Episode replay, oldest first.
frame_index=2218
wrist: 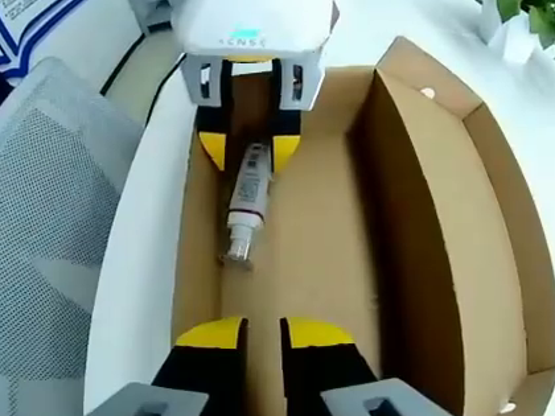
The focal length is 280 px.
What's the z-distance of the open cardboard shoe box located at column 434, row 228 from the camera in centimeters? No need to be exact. The depth is 15 cm.
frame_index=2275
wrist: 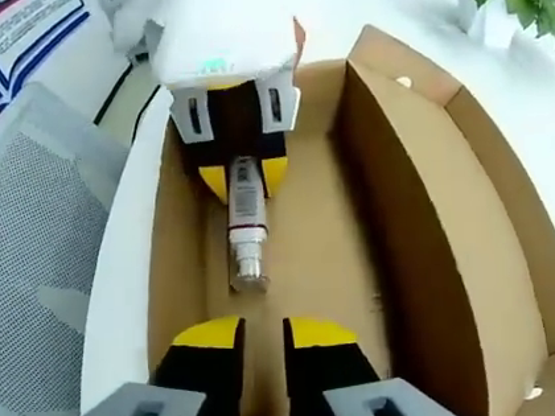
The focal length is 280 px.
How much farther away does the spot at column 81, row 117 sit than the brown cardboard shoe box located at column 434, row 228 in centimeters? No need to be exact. 14 cm.
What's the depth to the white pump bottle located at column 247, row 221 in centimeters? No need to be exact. 20 cm.
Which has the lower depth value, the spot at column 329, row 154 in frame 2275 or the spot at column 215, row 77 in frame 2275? the spot at column 215, row 77 in frame 2275
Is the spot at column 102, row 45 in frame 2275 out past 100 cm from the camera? Yep.
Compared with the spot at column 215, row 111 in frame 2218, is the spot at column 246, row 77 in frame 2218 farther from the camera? Yep.
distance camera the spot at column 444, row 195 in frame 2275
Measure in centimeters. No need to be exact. Estimated at 14 cm.
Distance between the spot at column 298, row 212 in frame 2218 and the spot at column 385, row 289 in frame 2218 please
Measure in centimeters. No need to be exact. Somewhere around 10 cm.
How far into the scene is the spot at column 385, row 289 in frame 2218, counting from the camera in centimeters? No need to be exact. About 21 cm from the camera.
